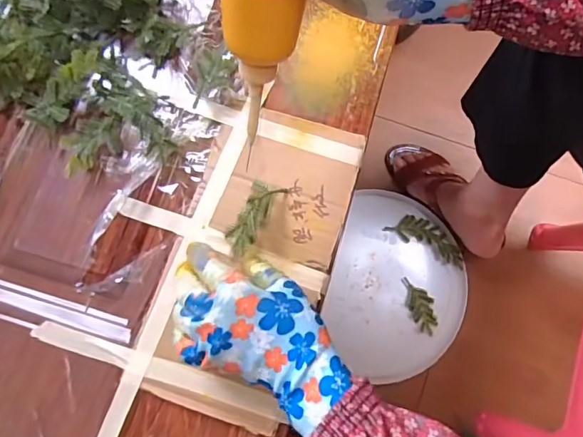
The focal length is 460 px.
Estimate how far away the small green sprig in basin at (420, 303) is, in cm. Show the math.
Edge pixels: (403, 278), (431, 336)
Real span ≈ 10.3 cm
Span in pixels = √((431 - 403)² + (336 - 278)²) = 64 px
Distance from the camera = focal length · real span / span in pixels = 460 · 10.3 / 64 = 74.0 cm
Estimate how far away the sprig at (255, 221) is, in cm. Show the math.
Edge pixels: (276, 187), (233, 257)
Real span ≈ 7.8 cm
Span in pixels = √((276 - 233)² + (257 - 187)²) = 82 px
Distance from the camera = focal length · real span / span in pixels = 460 · 7.8 / 82 = 43.8 cm
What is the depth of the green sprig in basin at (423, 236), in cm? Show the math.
Edge pixels: (385, 226), (462, 267)
Real span ≈ 14.5 cm
Span in pixels = √((462 - 385)² + (267 - 226)²) = 87 px
Distance from the camera = focal length · real span / span in pixels = 460 · 14.5 / 87 = 76.7 cm
